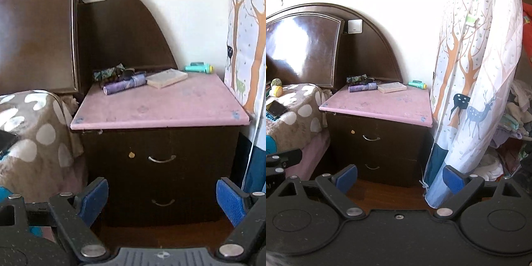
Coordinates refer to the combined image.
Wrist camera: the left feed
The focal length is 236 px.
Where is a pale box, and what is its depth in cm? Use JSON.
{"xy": [167, 78], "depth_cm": 80.5}
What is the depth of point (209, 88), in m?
0.769
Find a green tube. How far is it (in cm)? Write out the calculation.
Position in the image: (198, 68)
Opposite edges: (185, 66), (213, 68)
Size in pixels = √((213 − 185)² + (68 − 66)²) = 28 px
True size ≈ 11.3 cm
Depth = focal length × true size ÷ size in pixels = 236 × 11.3 ÷ 28 = 95.2 cm
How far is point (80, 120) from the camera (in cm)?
60.0
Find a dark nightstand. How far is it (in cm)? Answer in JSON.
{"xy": [162, 167], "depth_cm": 68.8}
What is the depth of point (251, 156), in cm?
67.9
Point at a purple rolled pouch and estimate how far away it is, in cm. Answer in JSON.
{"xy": [125, 85], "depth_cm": 75.3}
